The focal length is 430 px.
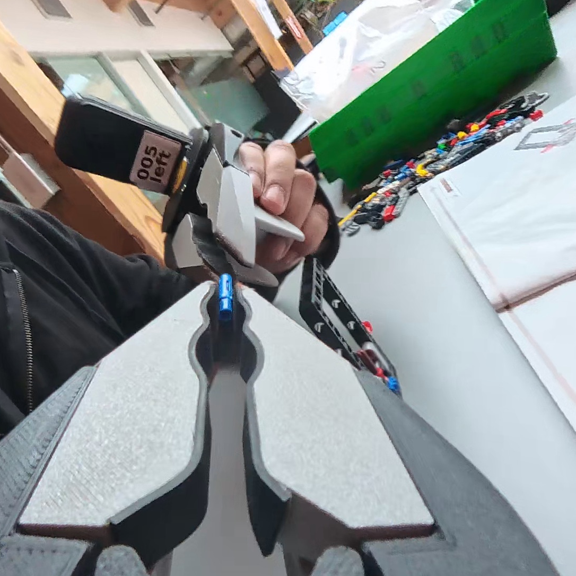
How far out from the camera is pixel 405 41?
26.09 inches

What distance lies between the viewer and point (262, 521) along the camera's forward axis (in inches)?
2.82

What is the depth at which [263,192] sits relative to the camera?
254 millimetres

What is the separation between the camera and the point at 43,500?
5.9 centimetres

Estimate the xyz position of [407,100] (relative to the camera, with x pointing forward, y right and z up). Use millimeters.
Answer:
(590, 141, 229)

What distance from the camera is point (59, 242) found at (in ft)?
1.379

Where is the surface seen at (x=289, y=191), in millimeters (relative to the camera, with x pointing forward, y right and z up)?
(264, -2, 56)

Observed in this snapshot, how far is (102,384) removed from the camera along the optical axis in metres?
0.084

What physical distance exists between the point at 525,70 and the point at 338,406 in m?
0.611

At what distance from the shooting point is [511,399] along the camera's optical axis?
0.202 metres

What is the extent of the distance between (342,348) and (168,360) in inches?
4.56

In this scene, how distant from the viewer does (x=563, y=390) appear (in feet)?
0.613

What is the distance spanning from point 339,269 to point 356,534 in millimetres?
390

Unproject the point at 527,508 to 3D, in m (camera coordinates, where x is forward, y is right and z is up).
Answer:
(0.159, 0.083, -0.080)

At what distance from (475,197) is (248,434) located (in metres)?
0.365

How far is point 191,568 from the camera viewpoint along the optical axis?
221mm
